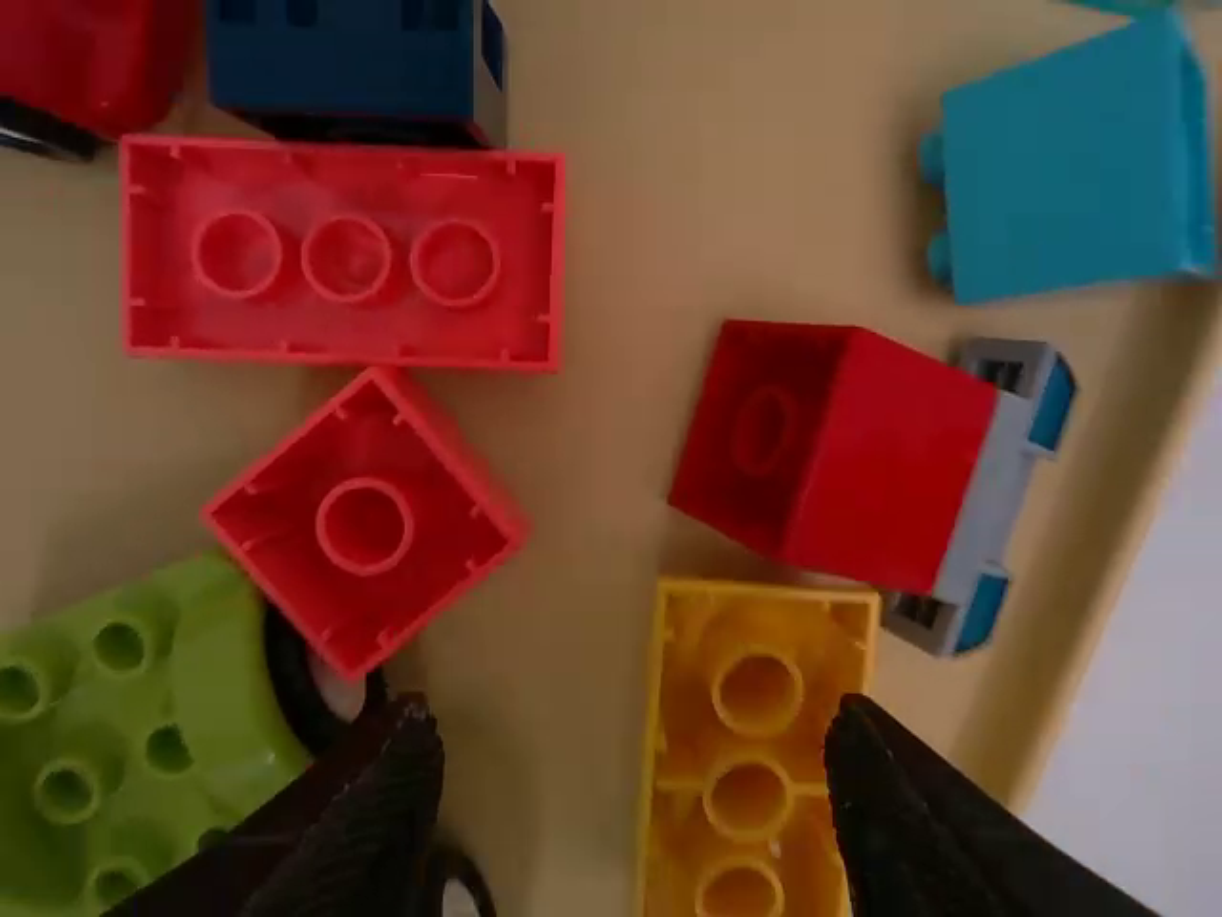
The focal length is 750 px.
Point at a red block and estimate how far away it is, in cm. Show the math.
Pixel: (277, 253)
Opposite edges: (336, 362), (345, 145)
Size in pixels = sqrt((345 - 336)^2 + (362 - 145)^2) = 217 px
Physical size ≈ 3.1 cm
Depth = focal length * physical size / size in pixels = 750 * 3.1 / 217 = 10.7 cm
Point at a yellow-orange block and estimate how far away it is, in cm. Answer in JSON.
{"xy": [753, 667], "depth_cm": 11.1}
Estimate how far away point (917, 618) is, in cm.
12.0
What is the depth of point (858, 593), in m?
0.11
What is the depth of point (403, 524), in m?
0.11
